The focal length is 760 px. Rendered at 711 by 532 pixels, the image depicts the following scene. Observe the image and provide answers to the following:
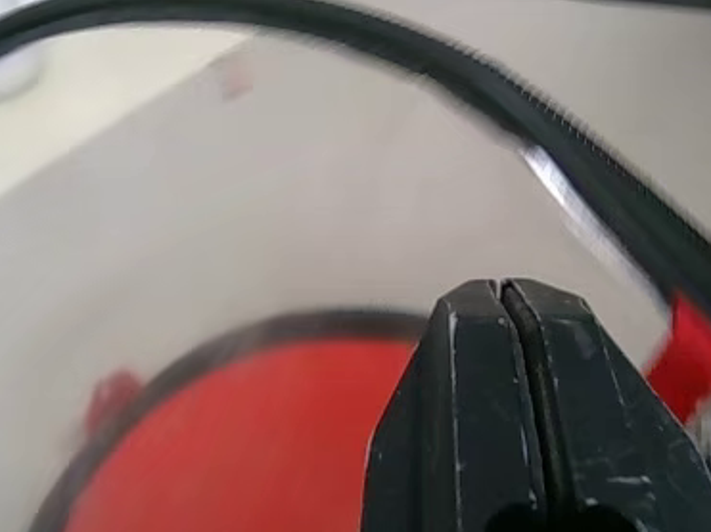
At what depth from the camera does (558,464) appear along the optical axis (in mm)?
62

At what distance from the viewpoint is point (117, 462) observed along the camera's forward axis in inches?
9.72

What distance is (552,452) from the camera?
0.206ft

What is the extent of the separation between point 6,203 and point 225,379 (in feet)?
0.818

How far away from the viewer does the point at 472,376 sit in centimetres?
6.9

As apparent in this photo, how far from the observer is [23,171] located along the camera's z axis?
0.475 metres

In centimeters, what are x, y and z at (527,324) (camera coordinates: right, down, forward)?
(1.8, 0.6, 7.7)

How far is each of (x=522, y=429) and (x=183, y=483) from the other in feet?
0.622

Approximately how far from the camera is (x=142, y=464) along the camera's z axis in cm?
24.4

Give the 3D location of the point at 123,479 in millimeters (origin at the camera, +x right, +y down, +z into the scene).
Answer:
(-70, 66, 241)

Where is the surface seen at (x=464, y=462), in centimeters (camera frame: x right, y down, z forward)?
(0.9, 1.6, 6.1)

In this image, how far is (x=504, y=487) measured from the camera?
0.060 m

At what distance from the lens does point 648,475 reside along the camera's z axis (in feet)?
0.198

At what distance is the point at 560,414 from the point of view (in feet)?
0.212
